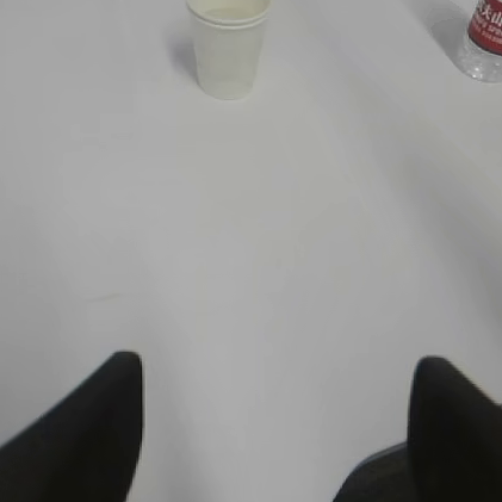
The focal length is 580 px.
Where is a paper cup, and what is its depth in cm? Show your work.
Position in the image: (228, 5)
Endpoints: (192, 29), (261, 43)
Size in pixels = sqrt((261 - 192)**2 + (43 - 29)**2) = 70 px
Physical size ~ 5.8 cm
Distance from the camera = focal length * physical size / size in pixels = 580 * 5.8 / 70 = 48.1 cm
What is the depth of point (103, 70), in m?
0.541
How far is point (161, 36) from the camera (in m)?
0.583
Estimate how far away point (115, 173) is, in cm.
46.2
